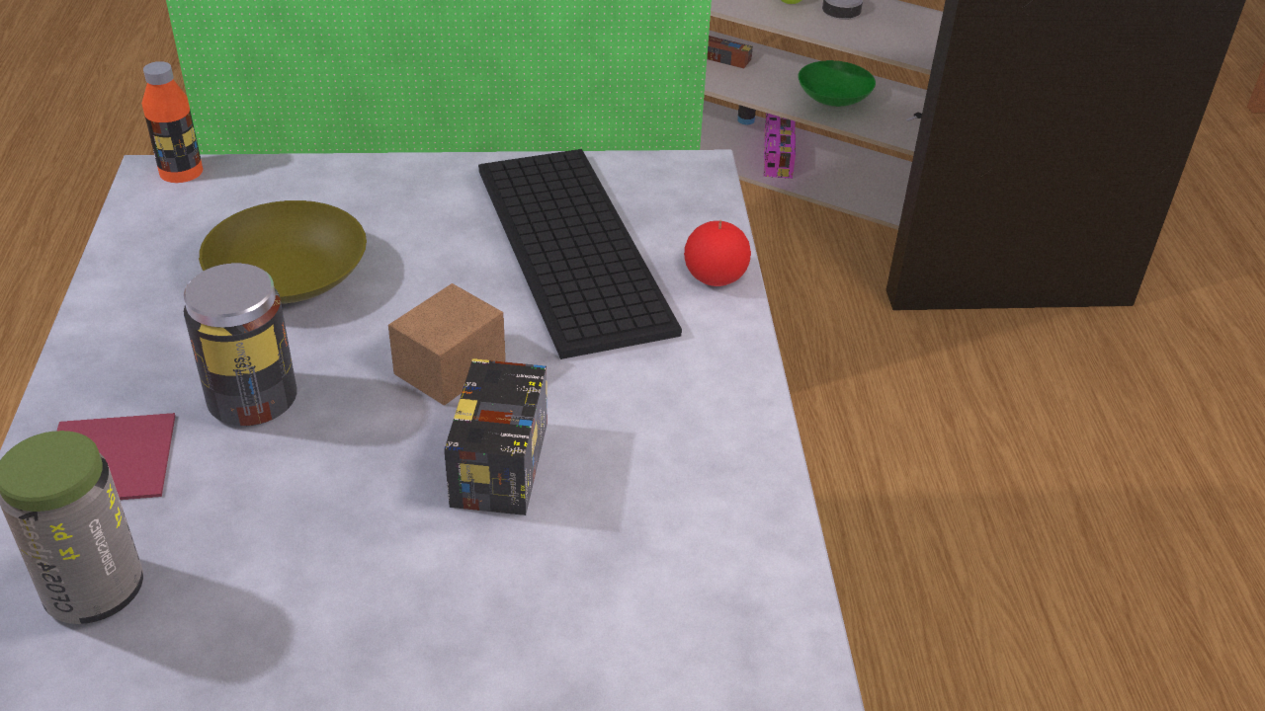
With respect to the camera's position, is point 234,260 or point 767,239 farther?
point 767,239

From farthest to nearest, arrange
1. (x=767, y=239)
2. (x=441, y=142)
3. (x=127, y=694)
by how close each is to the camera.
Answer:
1. (x=767, y=239)
2. (x=441, y=142)
3. (x=127, y=694)

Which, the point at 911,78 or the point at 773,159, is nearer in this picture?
the point at 773,159

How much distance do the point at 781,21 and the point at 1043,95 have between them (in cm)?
65.2

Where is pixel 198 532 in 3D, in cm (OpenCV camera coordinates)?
(-37.7, 15.4, 111.9)

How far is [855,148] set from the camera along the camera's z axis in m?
3.14

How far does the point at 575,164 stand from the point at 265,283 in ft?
1.62

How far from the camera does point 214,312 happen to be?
113.1 centimetres

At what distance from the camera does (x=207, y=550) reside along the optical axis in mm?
1105

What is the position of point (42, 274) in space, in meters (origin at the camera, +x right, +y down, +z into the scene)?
(-1.228, -0.170, 2.689)

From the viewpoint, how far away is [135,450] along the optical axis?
1185mm

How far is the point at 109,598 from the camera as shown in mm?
1031

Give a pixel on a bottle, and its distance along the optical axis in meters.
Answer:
(170, 125), 1.473 meters

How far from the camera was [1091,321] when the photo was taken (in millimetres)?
2683

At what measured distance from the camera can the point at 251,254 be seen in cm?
141.0

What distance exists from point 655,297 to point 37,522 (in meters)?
0.64

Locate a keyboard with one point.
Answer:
(577, 255)

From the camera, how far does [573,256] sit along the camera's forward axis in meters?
1.41

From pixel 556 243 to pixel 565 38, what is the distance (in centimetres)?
55.6
